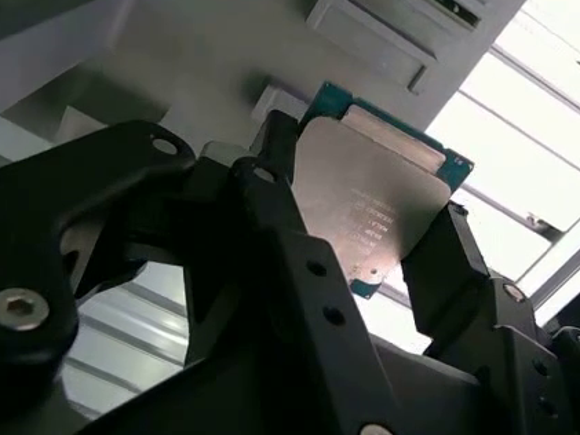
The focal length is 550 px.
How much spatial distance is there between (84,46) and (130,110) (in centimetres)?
5.1

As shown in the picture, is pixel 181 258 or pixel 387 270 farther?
pixel 387 270

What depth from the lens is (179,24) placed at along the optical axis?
9.37 inches

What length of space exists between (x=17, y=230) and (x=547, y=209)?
0.266 meters

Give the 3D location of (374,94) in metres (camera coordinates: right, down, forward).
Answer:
(0.038, -0.056, 0.245)

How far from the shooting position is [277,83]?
9.72 inches

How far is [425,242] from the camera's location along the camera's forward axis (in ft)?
0.472

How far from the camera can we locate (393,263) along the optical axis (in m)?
0.150

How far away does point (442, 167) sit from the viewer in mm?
136

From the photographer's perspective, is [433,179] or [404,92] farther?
[404,92]

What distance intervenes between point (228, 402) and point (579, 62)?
239mm

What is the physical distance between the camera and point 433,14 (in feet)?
0.681

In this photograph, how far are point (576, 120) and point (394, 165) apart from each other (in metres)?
0.166

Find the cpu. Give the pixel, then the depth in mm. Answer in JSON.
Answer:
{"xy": [372, 200], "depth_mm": 139}

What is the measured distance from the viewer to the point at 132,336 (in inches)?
13.60

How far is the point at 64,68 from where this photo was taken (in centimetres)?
20.1

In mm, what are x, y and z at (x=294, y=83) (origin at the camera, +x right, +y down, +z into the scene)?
(2, -61, 246)

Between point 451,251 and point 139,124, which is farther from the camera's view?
point 451,251
